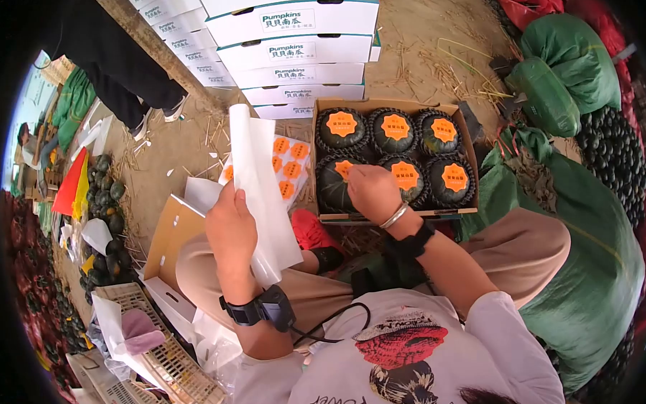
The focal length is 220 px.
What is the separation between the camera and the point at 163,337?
50.5 cm

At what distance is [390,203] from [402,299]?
16.0 centimetres

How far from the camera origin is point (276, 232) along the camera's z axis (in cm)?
36.1

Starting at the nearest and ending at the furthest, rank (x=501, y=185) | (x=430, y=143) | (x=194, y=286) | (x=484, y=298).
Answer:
(x=484, y=298) → (x=194, y=286) → (x=430, y=143) → (x=501, y=185)

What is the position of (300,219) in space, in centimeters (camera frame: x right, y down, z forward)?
(-6.5, 5.0, 62.6)

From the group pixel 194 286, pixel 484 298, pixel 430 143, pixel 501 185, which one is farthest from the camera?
pixel 501 185

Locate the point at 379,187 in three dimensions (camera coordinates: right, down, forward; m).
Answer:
(0.081, -0.022, 0.310)

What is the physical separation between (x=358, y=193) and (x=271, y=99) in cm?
47.6

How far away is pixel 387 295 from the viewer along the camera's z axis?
0.349m

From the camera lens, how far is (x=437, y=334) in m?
0.196

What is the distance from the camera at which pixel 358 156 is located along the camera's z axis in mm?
451

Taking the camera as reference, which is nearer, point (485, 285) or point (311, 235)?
point (485, 285)

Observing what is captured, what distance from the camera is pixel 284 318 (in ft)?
0.834

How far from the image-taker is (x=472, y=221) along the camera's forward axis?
0.549 m

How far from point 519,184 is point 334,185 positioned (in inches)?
31.49

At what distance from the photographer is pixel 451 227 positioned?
55.6 centimetres

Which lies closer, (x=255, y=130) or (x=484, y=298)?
(x=484, y=298)

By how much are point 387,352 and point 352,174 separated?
256 mm

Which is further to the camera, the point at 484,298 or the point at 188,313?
the point at 188,313

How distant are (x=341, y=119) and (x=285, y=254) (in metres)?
0.292

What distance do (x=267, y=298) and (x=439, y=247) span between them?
0.245 meters

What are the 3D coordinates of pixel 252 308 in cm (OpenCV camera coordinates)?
(-9.5, 13.9, 25.6)

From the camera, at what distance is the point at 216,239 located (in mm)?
242
